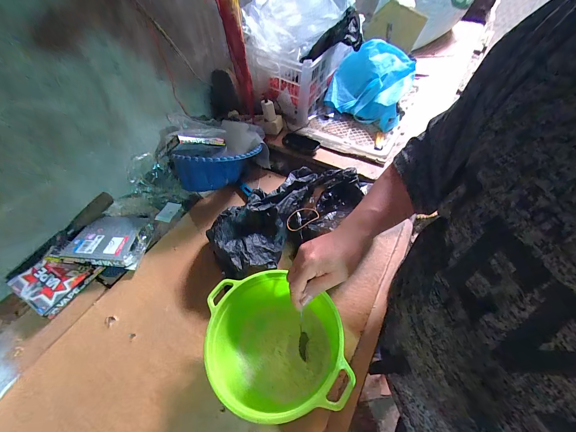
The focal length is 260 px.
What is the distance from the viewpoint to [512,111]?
216 mm

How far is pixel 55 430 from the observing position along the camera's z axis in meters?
0.411

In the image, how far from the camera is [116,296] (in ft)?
1.803

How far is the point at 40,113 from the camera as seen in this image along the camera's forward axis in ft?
1.590

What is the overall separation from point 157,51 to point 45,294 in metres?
0.606

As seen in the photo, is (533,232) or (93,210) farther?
(93,210)

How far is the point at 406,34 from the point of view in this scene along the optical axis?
3.445 ft

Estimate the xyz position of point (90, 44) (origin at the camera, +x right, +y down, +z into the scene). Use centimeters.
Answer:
(-40.0, -34.7, 52.0)

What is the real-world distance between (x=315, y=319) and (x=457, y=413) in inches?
9.22

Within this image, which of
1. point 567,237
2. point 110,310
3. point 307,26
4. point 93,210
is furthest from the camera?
point 307,26

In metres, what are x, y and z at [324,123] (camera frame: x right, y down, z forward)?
(0.117, -0.299, 0.832)

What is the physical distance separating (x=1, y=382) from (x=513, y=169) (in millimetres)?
816

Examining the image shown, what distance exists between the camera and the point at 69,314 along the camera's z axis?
53.0cm

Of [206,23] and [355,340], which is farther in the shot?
[206,23]

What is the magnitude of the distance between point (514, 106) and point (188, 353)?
0.568 m

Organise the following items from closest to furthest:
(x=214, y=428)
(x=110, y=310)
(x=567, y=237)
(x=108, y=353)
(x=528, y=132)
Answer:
(x=567, y=237) → (x=528, y=132) → (x=214, y=428) → (x=108, y=353) → (x=110, y=310)

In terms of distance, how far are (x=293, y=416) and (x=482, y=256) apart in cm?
29.7

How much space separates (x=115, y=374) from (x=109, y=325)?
98mm

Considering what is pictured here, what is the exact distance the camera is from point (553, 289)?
0.179 metres

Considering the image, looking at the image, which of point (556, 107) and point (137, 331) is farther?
point (137, 331)

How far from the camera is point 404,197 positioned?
409mm

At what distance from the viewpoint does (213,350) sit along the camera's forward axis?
0.394 m

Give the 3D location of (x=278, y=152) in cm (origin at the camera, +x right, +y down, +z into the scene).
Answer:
(-3.1, -20.0, 80.2)
